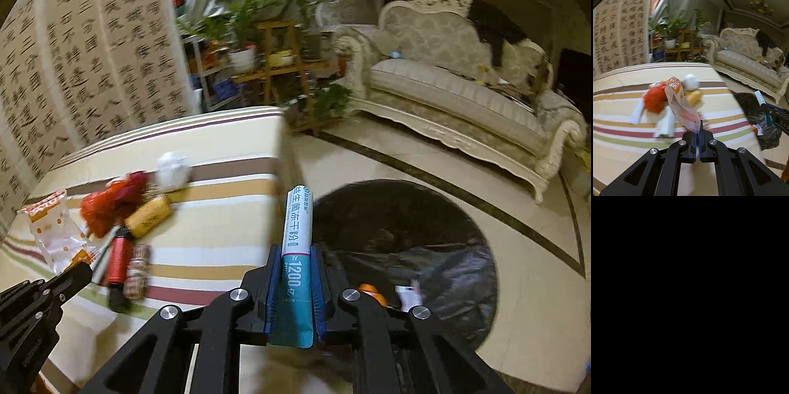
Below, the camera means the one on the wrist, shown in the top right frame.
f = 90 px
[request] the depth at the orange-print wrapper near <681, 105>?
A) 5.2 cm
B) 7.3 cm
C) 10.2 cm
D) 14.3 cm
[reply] C
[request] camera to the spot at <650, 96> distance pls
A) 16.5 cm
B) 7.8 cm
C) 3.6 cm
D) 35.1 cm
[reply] A
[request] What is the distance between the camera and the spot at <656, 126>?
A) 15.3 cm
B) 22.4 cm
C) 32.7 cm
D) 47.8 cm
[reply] A
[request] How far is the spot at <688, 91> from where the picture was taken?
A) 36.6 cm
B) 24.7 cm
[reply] B
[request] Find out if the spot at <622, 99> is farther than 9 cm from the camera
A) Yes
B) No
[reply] A
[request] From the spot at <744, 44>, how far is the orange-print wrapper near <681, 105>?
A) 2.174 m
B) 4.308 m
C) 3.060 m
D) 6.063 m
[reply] A
